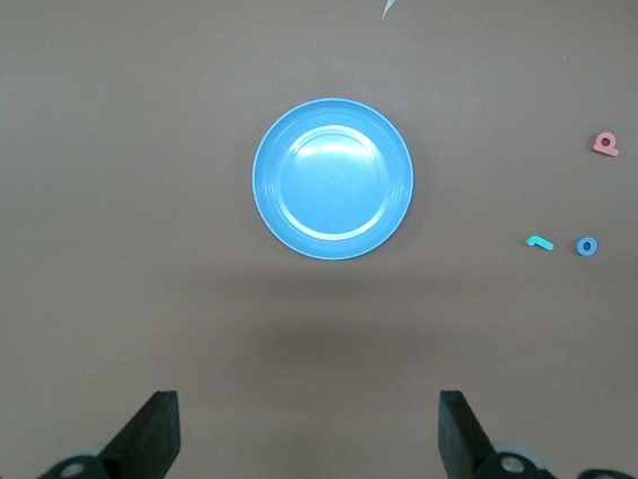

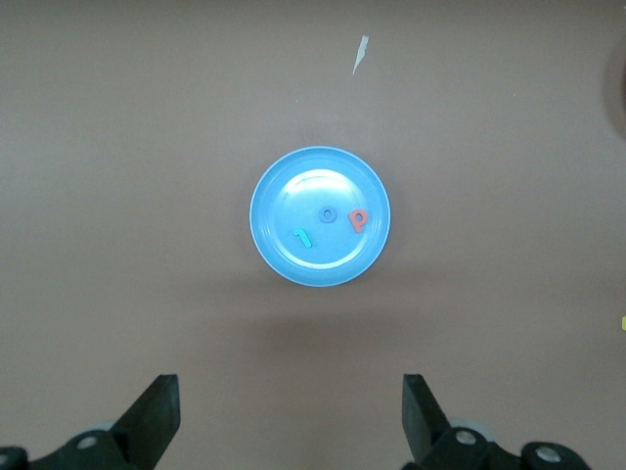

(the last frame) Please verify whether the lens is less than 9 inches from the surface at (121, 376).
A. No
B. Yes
A
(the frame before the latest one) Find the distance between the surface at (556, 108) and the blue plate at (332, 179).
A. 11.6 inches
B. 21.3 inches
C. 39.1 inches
A
